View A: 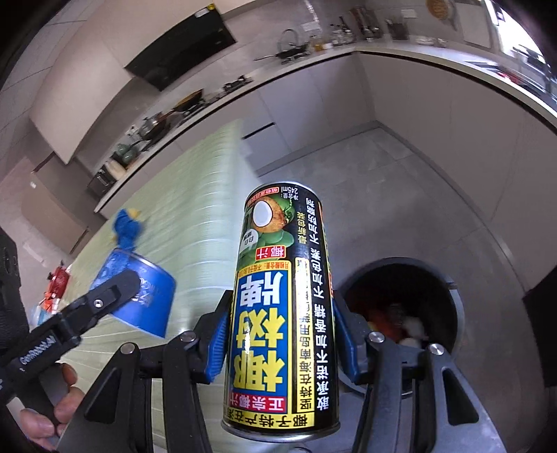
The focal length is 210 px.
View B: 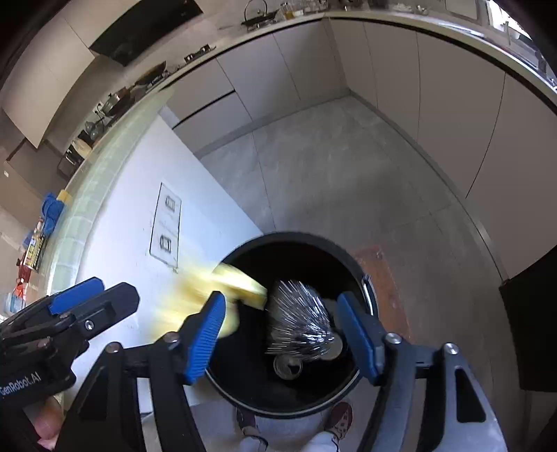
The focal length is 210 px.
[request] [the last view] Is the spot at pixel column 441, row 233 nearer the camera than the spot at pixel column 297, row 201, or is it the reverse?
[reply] the spot at pixel column 441, row 233
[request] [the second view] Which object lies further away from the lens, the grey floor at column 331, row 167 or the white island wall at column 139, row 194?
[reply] the grey floor
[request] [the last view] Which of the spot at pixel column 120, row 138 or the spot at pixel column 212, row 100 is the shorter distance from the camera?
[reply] the spot at pixel column 120, row 138
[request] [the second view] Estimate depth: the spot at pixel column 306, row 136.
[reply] 1324 mm
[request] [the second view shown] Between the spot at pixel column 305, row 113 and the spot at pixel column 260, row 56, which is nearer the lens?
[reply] the spot at pixel column 260, row 56
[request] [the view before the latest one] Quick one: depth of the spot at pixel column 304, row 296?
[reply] 81 mm
